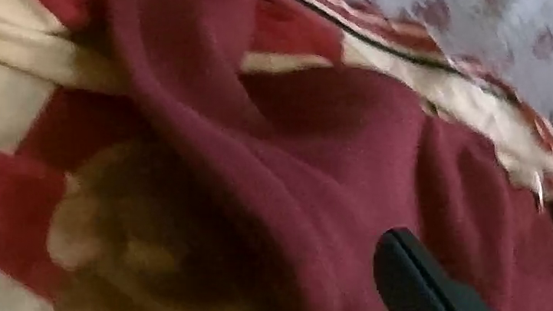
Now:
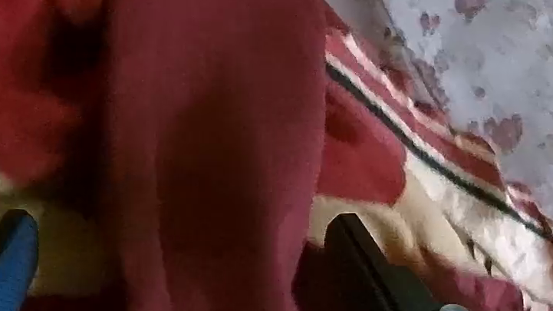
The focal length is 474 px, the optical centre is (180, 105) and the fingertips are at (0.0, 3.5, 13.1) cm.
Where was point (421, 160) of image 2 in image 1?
[362, 41]
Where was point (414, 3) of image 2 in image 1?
out of view
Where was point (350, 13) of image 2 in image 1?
out of view
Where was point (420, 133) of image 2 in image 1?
[358, 24]
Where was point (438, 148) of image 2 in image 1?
[377, 33]
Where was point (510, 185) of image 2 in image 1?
[459, 59]
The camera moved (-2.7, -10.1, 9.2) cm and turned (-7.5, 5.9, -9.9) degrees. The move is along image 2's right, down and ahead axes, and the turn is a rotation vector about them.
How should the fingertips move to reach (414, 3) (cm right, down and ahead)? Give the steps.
Match in image 1: out of view, so can't triangulate
Estimated depth ≈ 22.1 cm
Right of the camera ≈ 12.2 cm
Down from the camera ≈ -5.3 cm
Offset = (right, down, depth) - fingertips = (12.2, -5.3, 22.1) - (0.0, 3.5, 13.1) = (12.2, -8.8, 9.0) cm
Would the fingertips close on that exact spot? no
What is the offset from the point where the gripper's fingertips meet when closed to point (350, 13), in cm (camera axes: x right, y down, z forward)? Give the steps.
Match in image 1: out of view, so can't triangulate
Estimated depth ≈ 22.9 cm
Right of the camera ≈ 8.8 cm
Down from the camera ≈ -4.7 cm
Offset = (right, down, depth) - fingertips = (8.8, -4.7, 22.9) - (0.0, 3.5, 13.1) = (8.8, -8.2, 9.8) cm
Would the fingertips close on that exact spot? no
